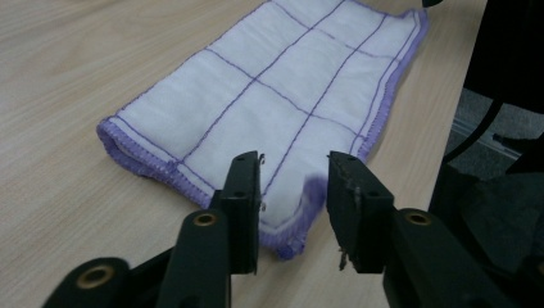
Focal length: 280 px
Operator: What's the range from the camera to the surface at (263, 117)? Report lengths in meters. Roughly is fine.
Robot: 0.18 m.
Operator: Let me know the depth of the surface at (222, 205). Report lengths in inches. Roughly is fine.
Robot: It's 3 in away.
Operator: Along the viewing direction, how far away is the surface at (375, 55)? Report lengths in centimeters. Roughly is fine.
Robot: The depth is 25 cm.
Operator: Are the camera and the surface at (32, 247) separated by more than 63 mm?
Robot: Yep
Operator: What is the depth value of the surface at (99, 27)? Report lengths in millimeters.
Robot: 214 mm from the camera.
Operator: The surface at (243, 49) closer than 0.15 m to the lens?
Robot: Nope
